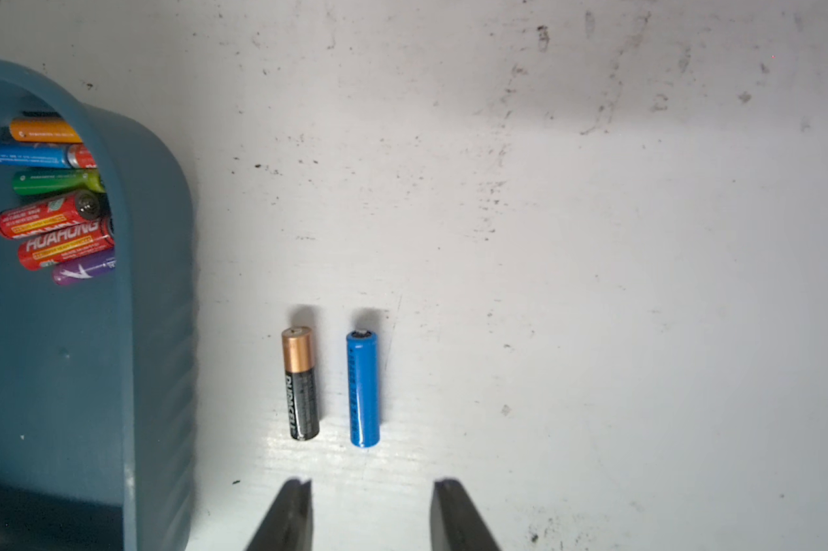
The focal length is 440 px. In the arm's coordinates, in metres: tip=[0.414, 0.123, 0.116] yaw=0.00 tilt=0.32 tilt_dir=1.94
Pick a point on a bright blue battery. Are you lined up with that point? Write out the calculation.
Bright blue battery: at (363, 386)
Spot straight below the gripper: (390, 334)
Error right in the picture ≈ -0.011 m
Error up in the picture ≈ -0.020 m
Picture right, in the arm's axes = (cos(yaw), sin(yaw)) = (cos(0.00), sin(0.00)) = (1.000, 0.000)
Picture up, in the arm's axes = (-sin(yaw), cos(yaw)) = (0.000, 1.000)
Move = error right · picture right + error up · picture up = -0.011 · (1.000, 0.000) + (-0.020) · (0.000, 1.000) = (-0.011, -0.020) m
Target = tip + move = (0.414, 0.123) + (-0.011, -0.020) = (0.403, 0.103) m
Length of the move = √((-0.011)² + (-0.020)²) = 0.023 m
Lined up (within 0.02 m)? 0.023 ≥ 0.02, so no
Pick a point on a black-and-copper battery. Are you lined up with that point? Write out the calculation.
Black-and-copper battery: at (300, 384)
Spot straight below the gripper: (390, 334)
Error right in the picture ≈ -0.039 m
Error up in the picture ≈ -0.020 m
Picture right, in the arm's axes = (cos(yaw), sin(yaw)) = (cos(0.00), sin(0.00)) = (1.000, 0.000)
Picture up, in the arm's axes = (-sin(yaw), cos(yaw)) = (0.000, 1.000)
Move = error right · picture right + error up · picture up = -0.039 · (1.000, 0.000) + (-0.020) · (0.000, 1.000) = (-0.039, -0.020) m
Target = tip + move = (0.414, 0.123) + (-0.039, -0.020) = (0.375, 0.103) m
Length of the move = √((-0.039)² + (-0.020)²) = 0.044 m
Lined up (within 0.02 m)? 0.044 ≥ 0.02, so no
